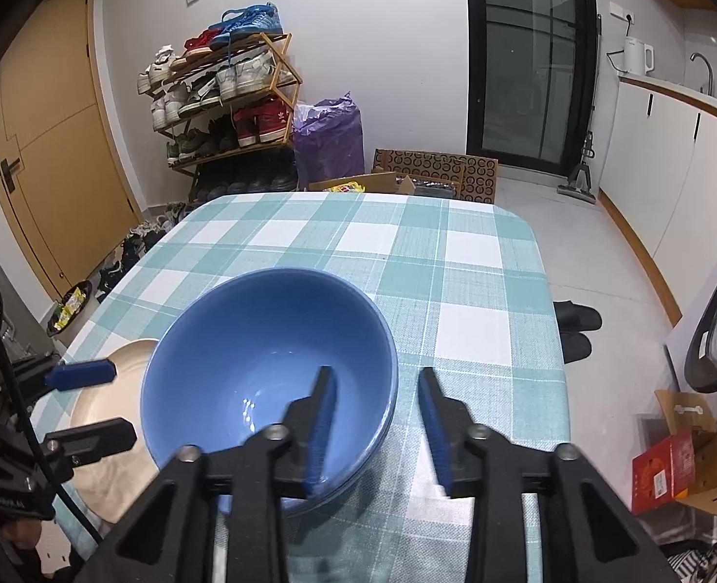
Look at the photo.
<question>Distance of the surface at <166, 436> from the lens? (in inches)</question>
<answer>5.7 in</answer>
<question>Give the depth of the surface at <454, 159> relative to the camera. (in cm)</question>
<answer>103.3 cm</answer>
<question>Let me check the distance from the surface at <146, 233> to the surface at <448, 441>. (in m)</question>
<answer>1.952 m</answer>
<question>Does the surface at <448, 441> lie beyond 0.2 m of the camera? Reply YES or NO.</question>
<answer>NO</answer>
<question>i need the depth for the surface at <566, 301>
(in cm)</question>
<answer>86.4 cm</answer>
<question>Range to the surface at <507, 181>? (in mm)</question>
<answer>1568 mm</answer>
